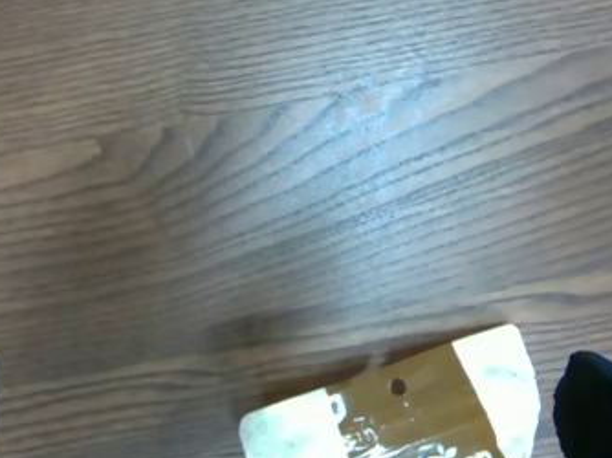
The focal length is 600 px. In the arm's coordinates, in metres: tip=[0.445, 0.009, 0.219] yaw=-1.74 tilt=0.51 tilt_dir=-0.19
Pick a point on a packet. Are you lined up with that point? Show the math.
Packet: pixel (416, 431)
Where the gripper would land: (262, 255)
Gap right in the picture ≈ 0.071 m
Gap up in the picture ≈ -0.075 m
Picture right, in the arm's axes = (cos(yaw), sin(yaw)) = (cos(-1.74), sin(-1.74)) = (-0.168, -0.986)
Picture up, in the arm's axes = (-sin(yaw), cos(yaw)) = (0.986, -0.168)
Move = gap right × picture right + gap up × picture up = 0.071 × (-0.168, -0.986) + (-0.075) × (0.986, -0.168) = (-0.086, -0.057) m
Goal = tip + move = (0.445, 0.009) + (-0.086, -0.057) = (0.359, -0.048) m
Distance to move = √((-0.086)² + (-0.057)²) = 0.103 m
Lined up (within 0.02 m)? 0.103 ≥ 0.02, so no
